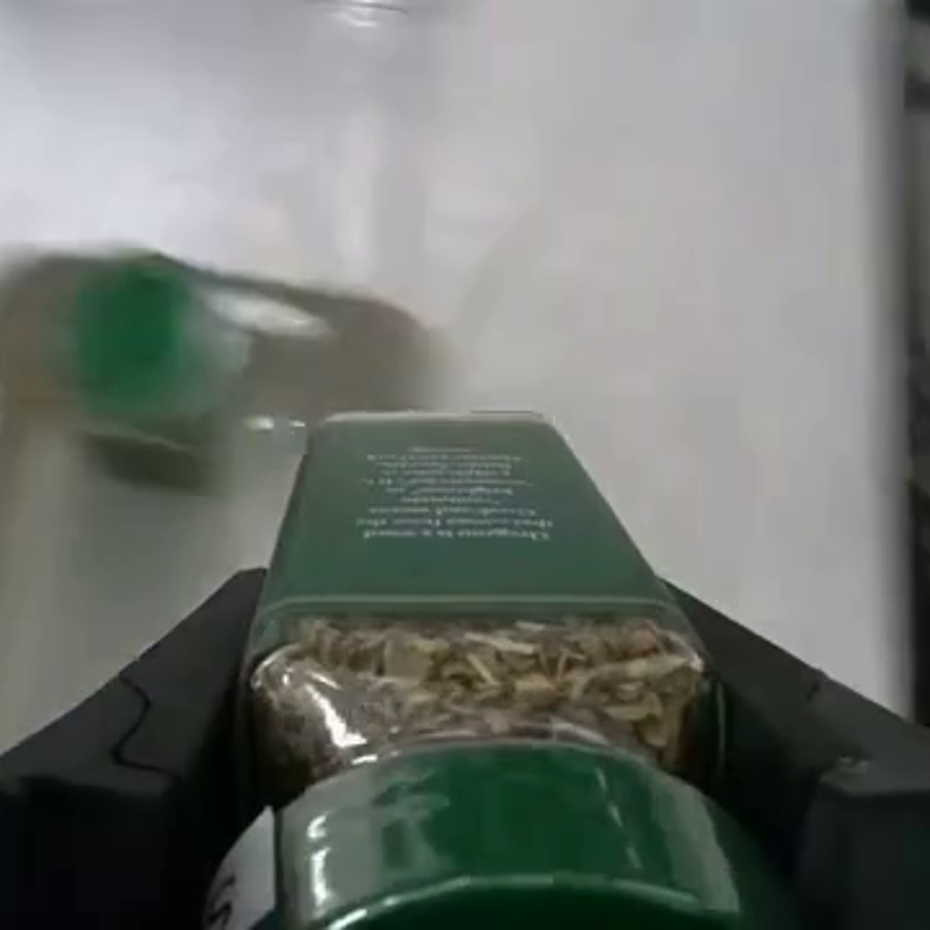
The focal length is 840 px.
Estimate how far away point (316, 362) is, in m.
0.325
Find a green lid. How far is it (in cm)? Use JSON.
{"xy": [507, 835], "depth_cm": 5.6}
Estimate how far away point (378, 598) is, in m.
0.079
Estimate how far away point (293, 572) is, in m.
0.084
